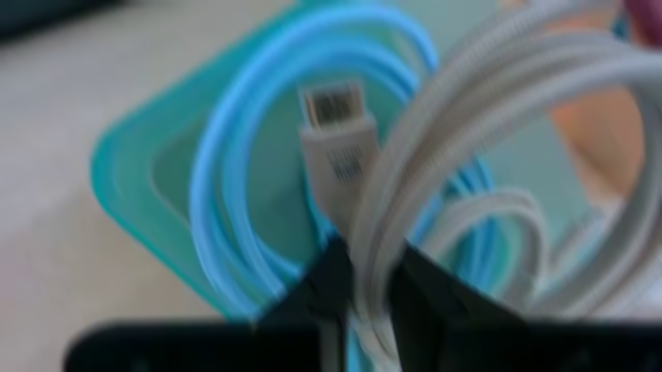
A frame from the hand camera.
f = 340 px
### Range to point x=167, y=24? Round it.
Somewhere near 16 cm.

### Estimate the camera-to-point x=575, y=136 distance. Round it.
The depth is 30 cm.

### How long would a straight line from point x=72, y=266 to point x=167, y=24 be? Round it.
Looks like 12 cm.

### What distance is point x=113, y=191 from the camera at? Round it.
Roughly 15 cm from the viewpoint.

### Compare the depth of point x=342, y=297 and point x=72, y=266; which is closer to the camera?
Point x=342, y=297 is closest.

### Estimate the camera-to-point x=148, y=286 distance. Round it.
Its depth is about 16 cm.

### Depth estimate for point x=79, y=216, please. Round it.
Estimated at 15 cm.

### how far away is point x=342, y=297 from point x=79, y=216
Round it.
It's about 14 cm.

